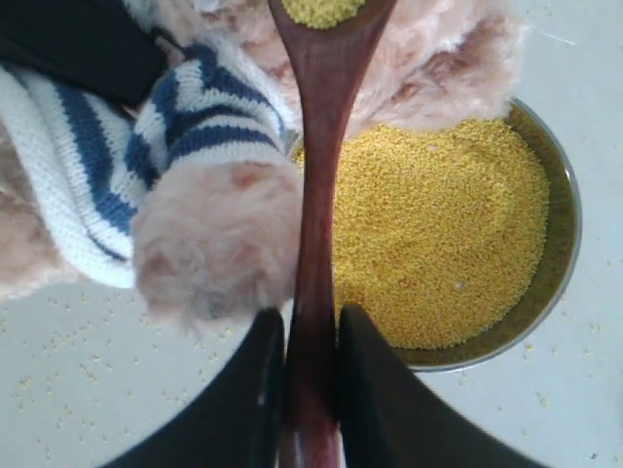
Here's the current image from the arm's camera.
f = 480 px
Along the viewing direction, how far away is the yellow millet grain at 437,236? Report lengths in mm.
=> 242 mm
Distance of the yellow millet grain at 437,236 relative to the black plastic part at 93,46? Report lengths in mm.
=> 173 mm
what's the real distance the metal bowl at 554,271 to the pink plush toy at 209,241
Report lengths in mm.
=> 174 mm
